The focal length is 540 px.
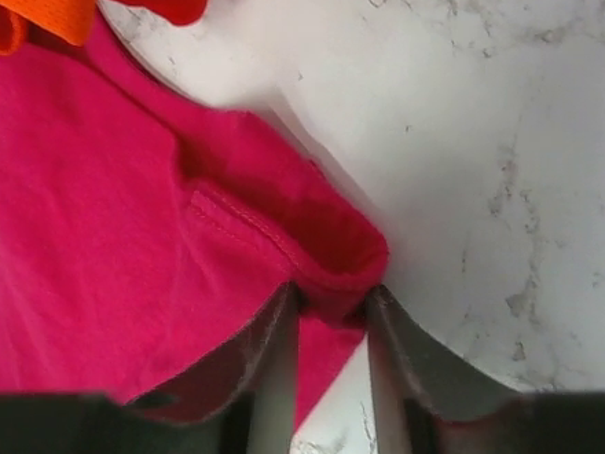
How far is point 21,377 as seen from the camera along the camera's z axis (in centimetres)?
28.3

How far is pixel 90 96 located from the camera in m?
0.208

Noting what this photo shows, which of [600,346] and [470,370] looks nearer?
[470,370]

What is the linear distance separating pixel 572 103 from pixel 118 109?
0.155 m

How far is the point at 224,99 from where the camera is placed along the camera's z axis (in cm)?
17.7

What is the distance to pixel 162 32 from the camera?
0.191 metres

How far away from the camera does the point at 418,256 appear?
141 mm

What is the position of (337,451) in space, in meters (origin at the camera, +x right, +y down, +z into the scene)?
(0.011, 0.072, 0.172)

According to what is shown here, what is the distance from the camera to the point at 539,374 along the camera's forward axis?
0.412ft

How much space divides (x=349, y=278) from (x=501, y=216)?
0.142 ft

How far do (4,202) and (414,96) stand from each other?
190mm

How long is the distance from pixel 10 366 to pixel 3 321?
0.027 metres

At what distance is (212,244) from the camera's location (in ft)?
0.561

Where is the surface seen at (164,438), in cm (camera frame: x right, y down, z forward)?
(-1.1, 1.7, 4.5)

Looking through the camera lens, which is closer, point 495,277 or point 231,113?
point 495,277

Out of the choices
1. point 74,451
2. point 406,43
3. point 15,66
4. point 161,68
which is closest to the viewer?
point 74,451

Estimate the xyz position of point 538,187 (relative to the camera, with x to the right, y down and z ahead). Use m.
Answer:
(0.054, -0.009, 0.119)

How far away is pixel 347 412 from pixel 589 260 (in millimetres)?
87

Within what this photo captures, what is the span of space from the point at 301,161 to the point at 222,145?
0.031m

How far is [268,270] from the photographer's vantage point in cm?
15.9

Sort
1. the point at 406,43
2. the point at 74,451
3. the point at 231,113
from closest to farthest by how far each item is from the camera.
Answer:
the point at 74,451 → the point at 406,43 → the point at 231,113

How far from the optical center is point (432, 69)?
0.130m
